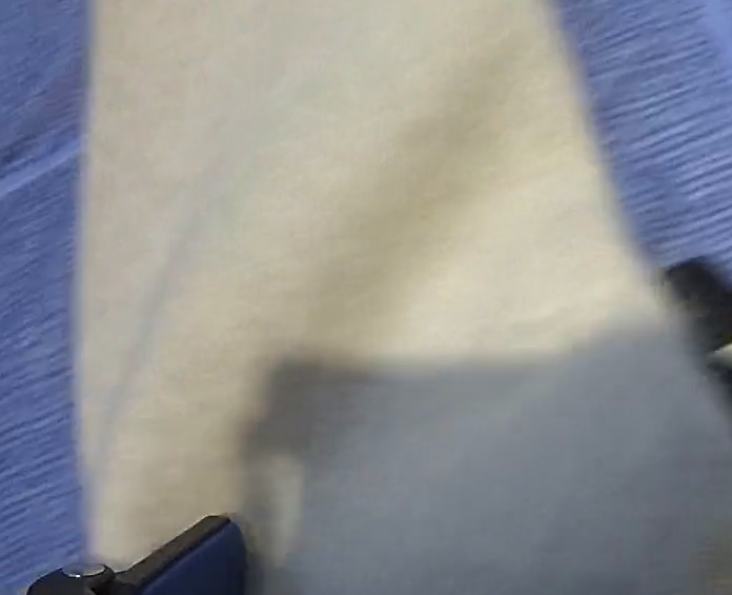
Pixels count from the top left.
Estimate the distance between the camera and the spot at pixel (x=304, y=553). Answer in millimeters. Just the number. 139
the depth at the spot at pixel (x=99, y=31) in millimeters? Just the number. 235
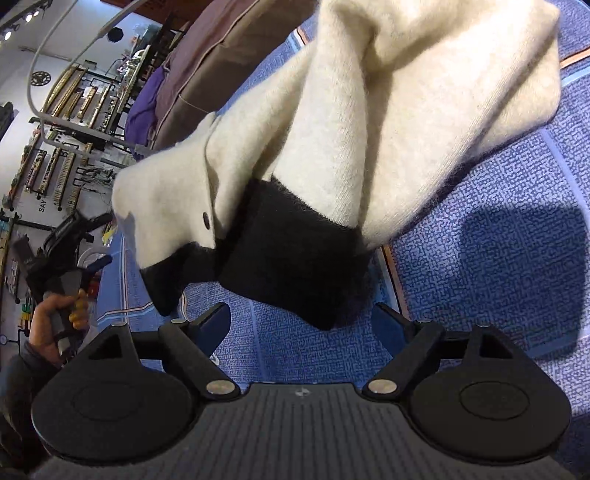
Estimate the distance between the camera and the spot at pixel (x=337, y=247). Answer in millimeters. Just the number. 164
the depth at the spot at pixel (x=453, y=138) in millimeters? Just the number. 128
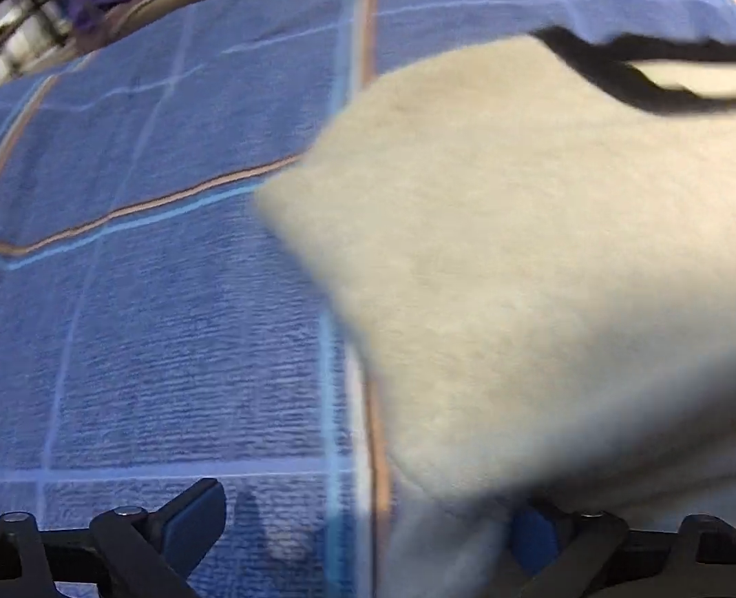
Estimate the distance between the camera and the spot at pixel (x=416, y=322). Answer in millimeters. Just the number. 169
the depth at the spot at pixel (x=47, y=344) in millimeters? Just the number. 242
